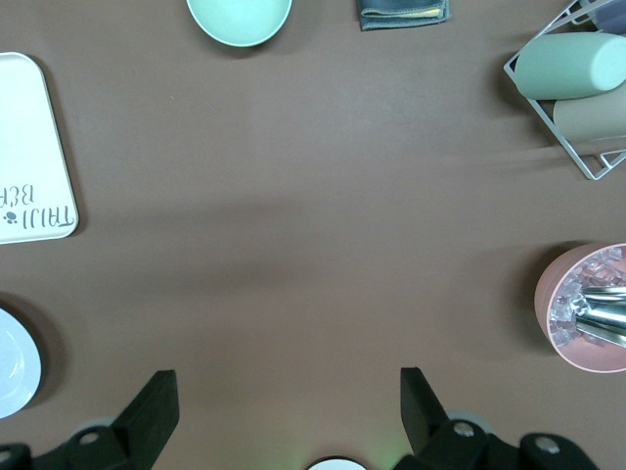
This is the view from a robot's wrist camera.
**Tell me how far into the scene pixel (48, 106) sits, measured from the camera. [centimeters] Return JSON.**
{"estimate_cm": 54.2}

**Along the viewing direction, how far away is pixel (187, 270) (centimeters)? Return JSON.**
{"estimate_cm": 60.5}

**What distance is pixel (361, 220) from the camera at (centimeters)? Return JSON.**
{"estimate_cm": 59.0}

